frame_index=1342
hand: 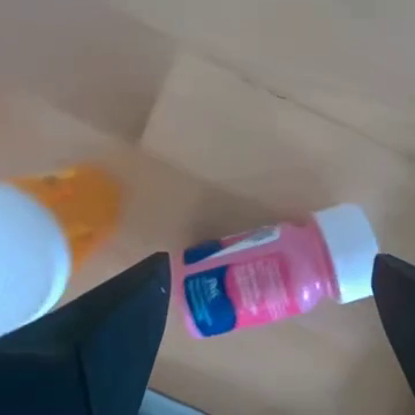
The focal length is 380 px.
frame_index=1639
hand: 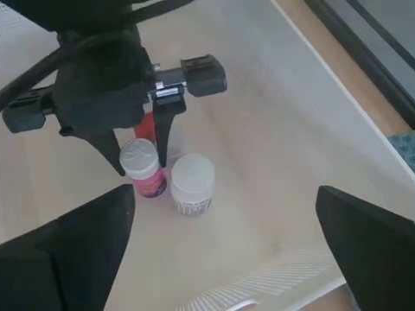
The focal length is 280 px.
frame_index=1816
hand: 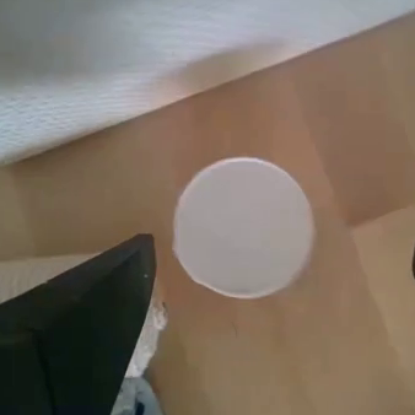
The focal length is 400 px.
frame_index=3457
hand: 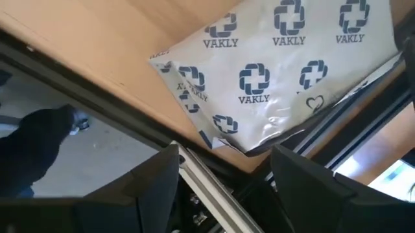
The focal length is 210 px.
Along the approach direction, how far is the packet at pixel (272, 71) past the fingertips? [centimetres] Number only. 5.9
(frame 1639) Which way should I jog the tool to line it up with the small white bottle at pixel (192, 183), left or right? left
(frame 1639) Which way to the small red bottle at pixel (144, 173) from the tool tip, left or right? left
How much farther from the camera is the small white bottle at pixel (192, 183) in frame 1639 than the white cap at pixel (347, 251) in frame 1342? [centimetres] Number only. 15.3
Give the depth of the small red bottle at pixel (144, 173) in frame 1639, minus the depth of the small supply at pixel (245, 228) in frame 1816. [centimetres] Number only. 14.6
